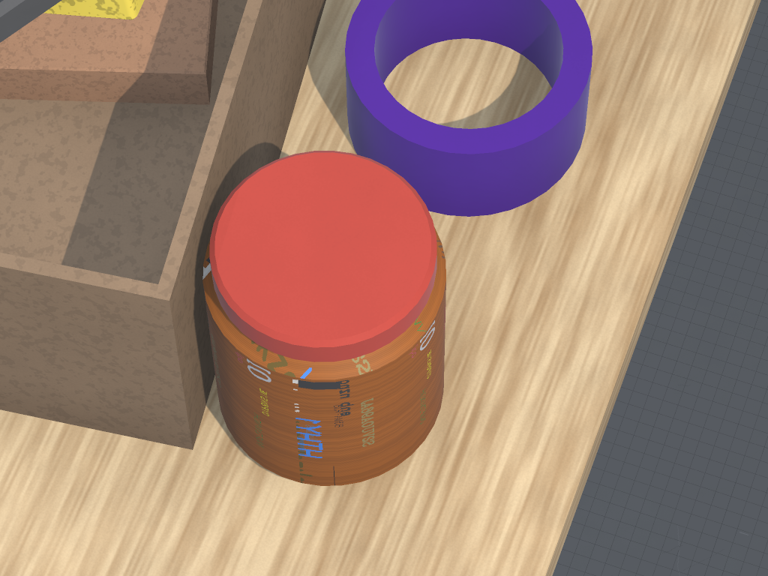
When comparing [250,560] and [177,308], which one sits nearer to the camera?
[177,308]

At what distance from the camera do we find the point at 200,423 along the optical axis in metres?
1.081

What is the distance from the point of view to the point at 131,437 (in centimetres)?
107.8

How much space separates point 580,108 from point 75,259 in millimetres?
213

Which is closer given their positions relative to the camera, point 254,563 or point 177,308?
point 177,308

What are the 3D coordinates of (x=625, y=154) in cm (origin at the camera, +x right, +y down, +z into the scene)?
(10.0, -5.5, 114.0)

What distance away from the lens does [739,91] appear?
7.087ft

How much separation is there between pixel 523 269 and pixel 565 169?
4.9 cm

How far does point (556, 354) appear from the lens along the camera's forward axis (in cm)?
109.5

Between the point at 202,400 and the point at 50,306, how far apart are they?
99mm

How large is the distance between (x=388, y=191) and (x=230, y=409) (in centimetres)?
11.3

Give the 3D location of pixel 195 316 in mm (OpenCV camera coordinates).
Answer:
(-70, 10, 1025)

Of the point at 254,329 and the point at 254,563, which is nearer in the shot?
the point at 254,329

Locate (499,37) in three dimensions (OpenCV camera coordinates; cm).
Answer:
(4.9, -10.5, 116.3)

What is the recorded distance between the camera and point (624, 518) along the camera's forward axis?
1982 mm

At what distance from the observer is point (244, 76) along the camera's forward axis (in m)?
1.027

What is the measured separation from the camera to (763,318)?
2.061 metres

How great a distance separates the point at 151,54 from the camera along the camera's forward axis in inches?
44.62

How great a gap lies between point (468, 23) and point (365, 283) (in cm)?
21.4

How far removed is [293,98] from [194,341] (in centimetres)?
15.3

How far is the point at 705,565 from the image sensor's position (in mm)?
1964
